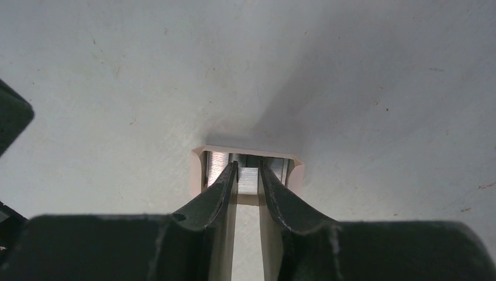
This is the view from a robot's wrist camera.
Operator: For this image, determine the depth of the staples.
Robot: approx. 6.2 inches
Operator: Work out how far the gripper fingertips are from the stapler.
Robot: approx. 0.4 inches
